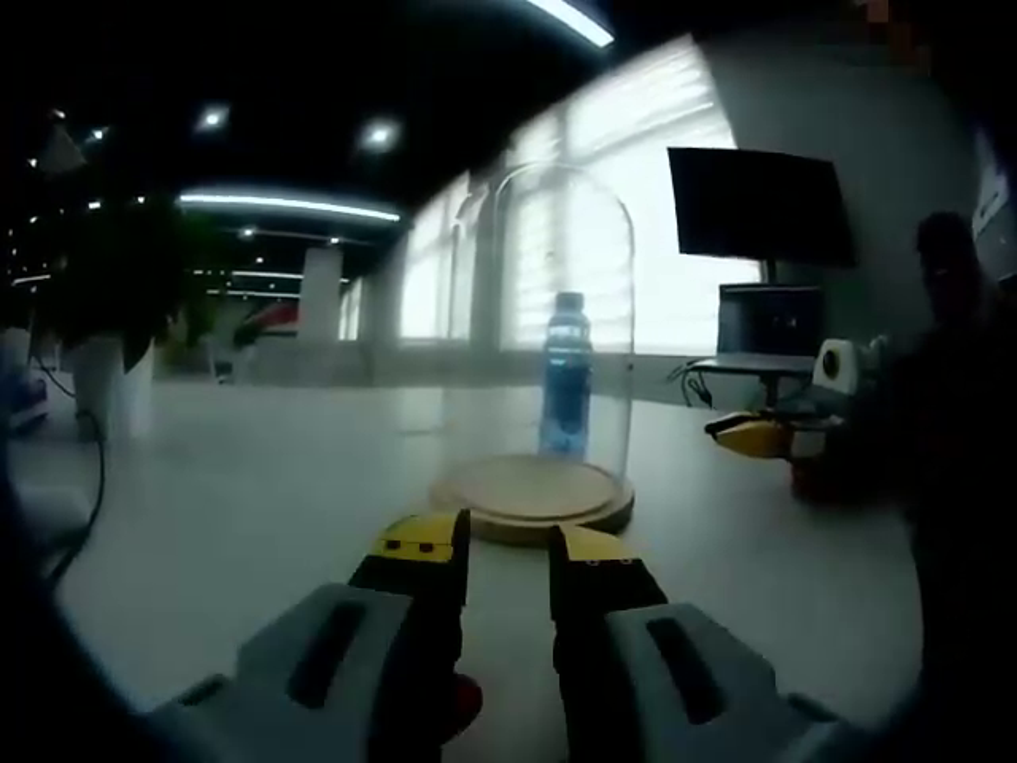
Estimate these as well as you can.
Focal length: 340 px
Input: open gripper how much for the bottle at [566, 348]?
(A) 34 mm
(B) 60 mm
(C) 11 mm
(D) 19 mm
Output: (A)
